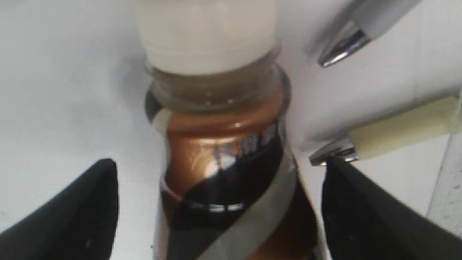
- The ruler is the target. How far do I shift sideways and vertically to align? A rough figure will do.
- Approximately 4 inches to the right and 1 inch down.
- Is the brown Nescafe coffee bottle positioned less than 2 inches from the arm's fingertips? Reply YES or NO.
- YES
